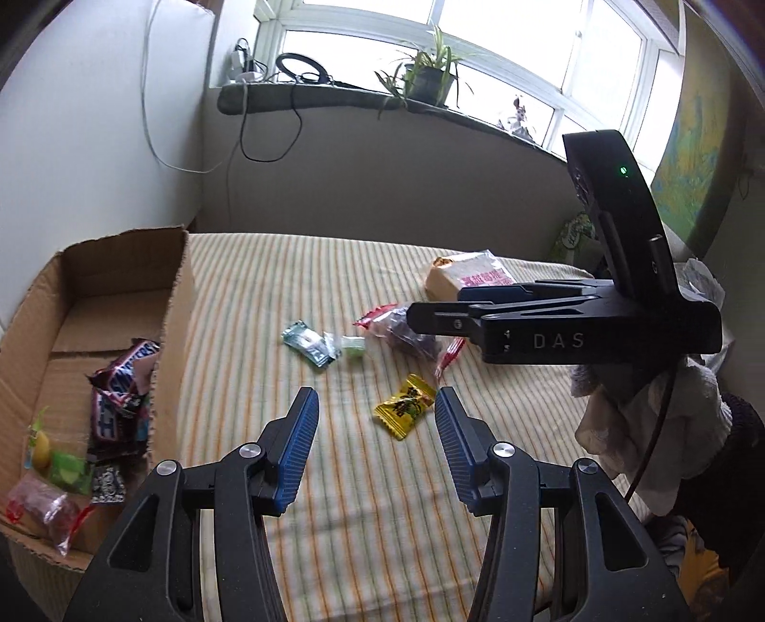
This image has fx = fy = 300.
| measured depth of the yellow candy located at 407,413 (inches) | 7 |
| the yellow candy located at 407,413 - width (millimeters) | 23 |
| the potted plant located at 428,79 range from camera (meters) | 0.51 |
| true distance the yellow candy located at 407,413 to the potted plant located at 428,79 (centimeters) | 70 |
